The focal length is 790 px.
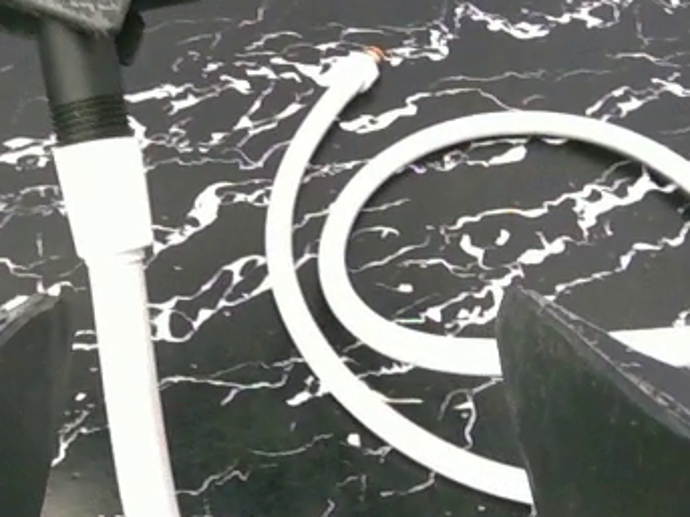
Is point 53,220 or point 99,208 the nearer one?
point 99,208

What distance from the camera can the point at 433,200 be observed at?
1.530 feet

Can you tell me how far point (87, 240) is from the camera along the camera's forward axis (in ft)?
0.644

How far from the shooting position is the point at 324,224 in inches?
17.70

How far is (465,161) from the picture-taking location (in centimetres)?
48.5

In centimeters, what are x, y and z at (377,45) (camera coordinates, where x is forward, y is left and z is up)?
(54.2, -2.2, 14.9)

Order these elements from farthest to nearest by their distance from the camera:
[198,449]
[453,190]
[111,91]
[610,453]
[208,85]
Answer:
[208,85], [453,190], [198,449], [111,91], [610,453]

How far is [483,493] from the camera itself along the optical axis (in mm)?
371

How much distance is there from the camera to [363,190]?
451 millimetres

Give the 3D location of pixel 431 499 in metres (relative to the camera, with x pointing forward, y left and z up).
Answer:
(0.367, -0.038, -0.108)

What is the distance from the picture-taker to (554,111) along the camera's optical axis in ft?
1.700

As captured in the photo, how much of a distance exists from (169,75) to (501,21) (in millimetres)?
242

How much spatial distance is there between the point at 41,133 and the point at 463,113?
0.876 feet

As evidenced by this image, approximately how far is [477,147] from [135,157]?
0.328 metres

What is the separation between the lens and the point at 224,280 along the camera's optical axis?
16.63 inches

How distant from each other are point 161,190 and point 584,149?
0.262 metres

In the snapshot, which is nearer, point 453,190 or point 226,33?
point 453,190
